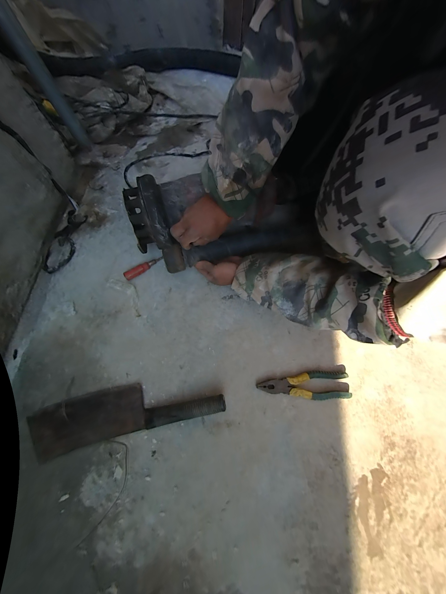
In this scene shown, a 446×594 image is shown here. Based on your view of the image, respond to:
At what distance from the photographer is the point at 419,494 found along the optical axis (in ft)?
1.196

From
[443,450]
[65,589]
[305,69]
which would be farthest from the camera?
[443,450]

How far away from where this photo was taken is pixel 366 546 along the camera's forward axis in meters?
0.345

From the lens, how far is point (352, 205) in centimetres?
15.7

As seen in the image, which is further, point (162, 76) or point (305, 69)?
point (162, 76)

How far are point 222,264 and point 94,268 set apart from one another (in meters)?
0.340

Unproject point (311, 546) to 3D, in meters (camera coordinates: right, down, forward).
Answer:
(0.157, 0.442, 0.348)

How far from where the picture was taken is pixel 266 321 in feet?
1.545

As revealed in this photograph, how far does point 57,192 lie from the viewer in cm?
54.7

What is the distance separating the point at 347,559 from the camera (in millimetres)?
342

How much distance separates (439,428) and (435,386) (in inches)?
3.23

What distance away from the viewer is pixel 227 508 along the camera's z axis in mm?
358

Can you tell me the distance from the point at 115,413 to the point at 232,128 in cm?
54.0

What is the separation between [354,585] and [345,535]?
0.204 feet

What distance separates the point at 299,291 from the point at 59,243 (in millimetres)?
633

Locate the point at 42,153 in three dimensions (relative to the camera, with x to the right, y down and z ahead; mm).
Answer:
(-461, -368, 503)

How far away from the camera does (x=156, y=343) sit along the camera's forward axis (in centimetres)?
45.2

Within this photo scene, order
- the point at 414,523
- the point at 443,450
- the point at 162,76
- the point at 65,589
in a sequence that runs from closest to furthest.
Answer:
the point at 65,589 → the point at 414,523 → the point at 443,450 → the point at 162,76

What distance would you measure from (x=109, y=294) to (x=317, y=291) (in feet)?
1.525

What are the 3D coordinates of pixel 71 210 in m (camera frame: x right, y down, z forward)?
(-0.443, -0.254, 0.577)

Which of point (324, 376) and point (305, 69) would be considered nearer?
point (305, 69)

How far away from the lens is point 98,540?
1.115 feet
